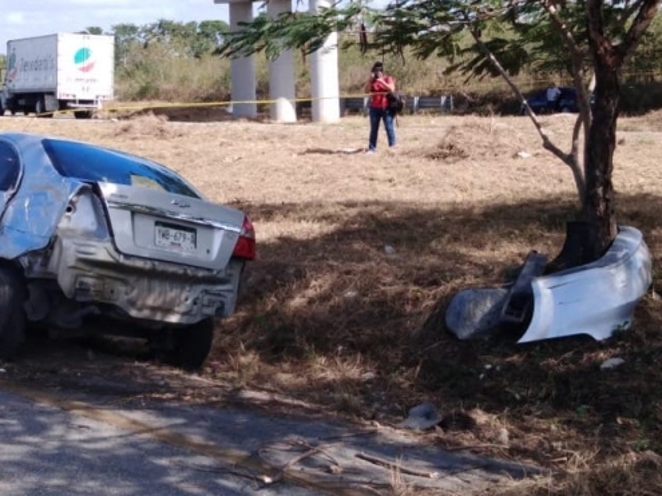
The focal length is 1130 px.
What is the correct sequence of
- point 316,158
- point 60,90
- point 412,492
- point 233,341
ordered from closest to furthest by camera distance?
point 412,492 < point 233,341 < point 316,158 < point 60,90

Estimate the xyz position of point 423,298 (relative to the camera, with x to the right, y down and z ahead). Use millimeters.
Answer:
(706, 389, 8682)

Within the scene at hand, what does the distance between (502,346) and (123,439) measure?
2736 millimetres

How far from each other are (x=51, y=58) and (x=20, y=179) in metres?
38.3

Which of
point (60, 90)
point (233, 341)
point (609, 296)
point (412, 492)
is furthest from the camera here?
point (60, 90)

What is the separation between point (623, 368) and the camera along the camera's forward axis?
23.4 feet

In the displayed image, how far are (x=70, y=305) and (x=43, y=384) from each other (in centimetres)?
57

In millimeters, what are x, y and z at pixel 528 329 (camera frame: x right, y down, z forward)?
(1312, 541, 7552)

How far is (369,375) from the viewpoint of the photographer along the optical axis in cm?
808

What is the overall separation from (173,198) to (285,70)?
28815 millimetres

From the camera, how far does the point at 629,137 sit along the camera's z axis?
18131 mm

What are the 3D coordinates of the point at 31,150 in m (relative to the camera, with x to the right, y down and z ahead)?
(-2.22, -0.72, 8.26)

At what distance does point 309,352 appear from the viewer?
337 inches

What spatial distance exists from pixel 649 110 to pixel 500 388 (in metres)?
22.2

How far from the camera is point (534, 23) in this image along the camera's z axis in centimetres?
988

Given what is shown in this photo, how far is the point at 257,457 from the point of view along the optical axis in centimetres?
612

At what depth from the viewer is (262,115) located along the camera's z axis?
129ft

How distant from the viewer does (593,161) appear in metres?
8.34

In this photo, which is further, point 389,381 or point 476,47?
point 476,47

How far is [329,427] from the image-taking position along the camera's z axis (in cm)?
690

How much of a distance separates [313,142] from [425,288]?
40.0ft

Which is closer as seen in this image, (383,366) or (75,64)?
(383,366)

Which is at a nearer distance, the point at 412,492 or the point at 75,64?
the point at 412,492
